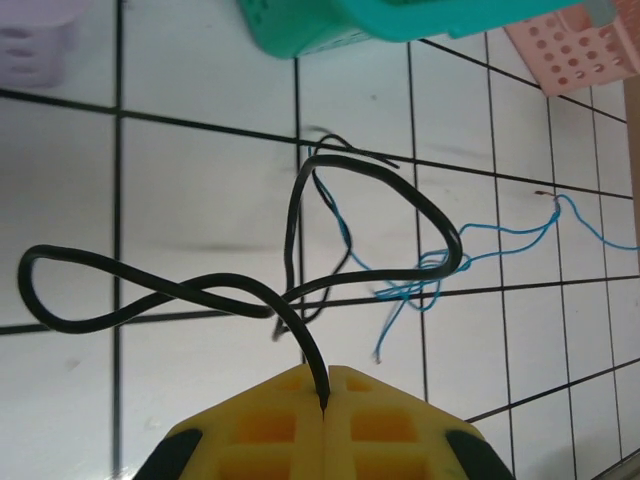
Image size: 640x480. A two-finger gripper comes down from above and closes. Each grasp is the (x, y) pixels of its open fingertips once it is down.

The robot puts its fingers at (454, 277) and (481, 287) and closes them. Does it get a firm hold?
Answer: No

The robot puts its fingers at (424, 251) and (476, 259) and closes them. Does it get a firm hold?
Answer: No

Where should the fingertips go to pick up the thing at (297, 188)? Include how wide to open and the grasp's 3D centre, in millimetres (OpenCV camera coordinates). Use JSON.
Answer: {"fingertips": [[389, 223], [449, 231]], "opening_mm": 49, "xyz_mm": [60, -8, 230]}

